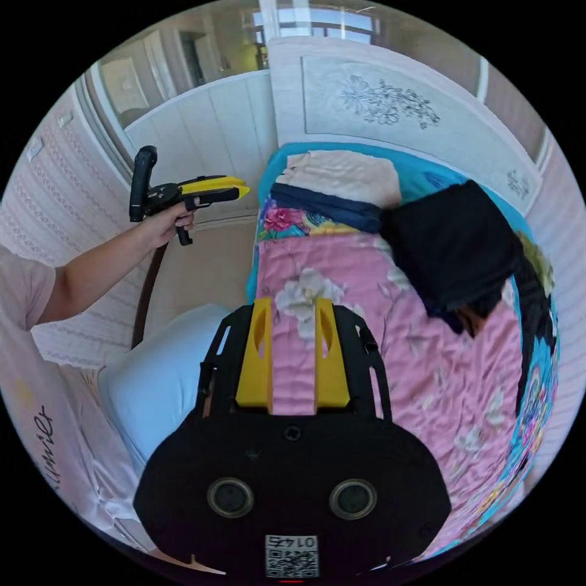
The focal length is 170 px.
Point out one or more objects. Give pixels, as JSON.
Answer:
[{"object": "beige sweater", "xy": [341, 174]}]

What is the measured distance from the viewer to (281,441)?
4.1 cm
